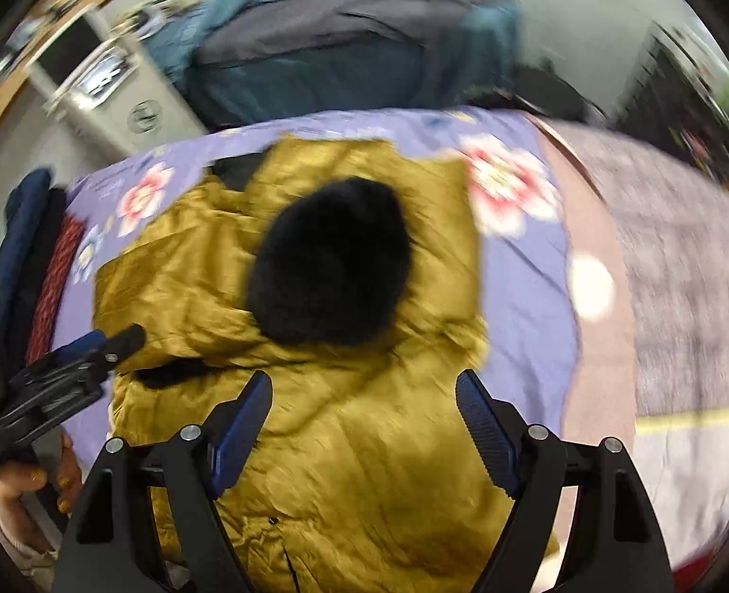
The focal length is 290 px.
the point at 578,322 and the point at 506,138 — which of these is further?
the point at 506,138

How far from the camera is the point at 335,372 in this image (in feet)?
0.870

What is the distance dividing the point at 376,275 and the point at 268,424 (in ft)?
0.570

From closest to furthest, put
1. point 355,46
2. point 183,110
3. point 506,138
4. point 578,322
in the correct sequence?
point 578,322 → point 506,138 → point 355,46 → point 183,110

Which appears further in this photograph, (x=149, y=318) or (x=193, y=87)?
(x=193, y=87)

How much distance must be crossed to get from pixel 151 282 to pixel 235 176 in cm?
18.8

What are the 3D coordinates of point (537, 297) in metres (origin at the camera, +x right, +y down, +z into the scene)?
(0.161, 0.001, 0.238)

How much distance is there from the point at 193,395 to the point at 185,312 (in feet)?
0.327

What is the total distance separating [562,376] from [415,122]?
0.342 metres

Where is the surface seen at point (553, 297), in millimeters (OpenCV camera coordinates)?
(177, 1, 234)

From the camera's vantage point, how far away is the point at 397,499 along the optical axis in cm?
20.0

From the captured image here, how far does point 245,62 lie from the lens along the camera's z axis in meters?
0.825

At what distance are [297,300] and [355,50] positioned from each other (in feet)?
2.458

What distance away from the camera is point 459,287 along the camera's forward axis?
0.769ft

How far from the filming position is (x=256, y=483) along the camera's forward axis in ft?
0.762

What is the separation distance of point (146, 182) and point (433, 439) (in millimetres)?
706

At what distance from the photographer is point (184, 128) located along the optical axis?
3.366 feet

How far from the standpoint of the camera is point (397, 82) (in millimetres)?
646

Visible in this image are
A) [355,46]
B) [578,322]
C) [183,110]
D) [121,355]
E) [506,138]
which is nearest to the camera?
[121,355]

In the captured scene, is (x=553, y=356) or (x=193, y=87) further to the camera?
(x=193, y=87)

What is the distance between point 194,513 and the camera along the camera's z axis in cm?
4.5

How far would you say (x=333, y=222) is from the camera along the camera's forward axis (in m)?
0.230

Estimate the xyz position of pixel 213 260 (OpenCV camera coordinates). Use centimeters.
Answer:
(-15.8, -3.7, 27.6)
